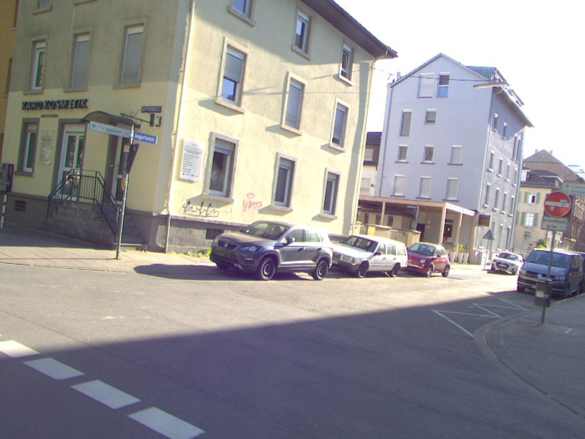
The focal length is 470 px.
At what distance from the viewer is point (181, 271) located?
1215 centimetres

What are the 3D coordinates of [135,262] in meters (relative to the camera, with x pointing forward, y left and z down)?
(12.05, 4.00, 1.05)

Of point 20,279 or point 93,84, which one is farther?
point 93,84

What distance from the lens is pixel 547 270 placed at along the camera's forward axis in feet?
61.9

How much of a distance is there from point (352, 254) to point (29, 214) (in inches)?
469

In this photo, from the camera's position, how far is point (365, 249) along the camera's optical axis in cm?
1805

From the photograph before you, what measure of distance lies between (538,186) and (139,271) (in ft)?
204

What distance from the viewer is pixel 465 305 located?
13.2 metres

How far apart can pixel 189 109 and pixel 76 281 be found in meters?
7.25

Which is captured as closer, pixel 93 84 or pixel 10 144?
pixel 93 84

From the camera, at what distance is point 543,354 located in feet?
25.1

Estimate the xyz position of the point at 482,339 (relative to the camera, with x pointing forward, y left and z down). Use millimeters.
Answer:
(8589, -3534, 2159)

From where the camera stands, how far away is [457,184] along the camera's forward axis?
1514 inches

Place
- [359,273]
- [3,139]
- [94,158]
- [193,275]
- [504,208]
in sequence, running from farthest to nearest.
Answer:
[504,208], [3,139], [359,273], [94,158], [193,275]

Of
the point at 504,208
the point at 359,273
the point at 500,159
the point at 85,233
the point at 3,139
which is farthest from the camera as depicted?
the point at 504,208

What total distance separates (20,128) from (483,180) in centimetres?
3234

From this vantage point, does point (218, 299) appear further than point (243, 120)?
No

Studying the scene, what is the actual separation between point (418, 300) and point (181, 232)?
7.40 metres

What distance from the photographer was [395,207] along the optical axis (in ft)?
125

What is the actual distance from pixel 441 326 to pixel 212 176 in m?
9.48

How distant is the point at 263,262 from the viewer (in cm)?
1241

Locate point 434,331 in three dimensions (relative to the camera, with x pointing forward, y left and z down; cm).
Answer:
(859, -263, 200)

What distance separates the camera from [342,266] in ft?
55.6
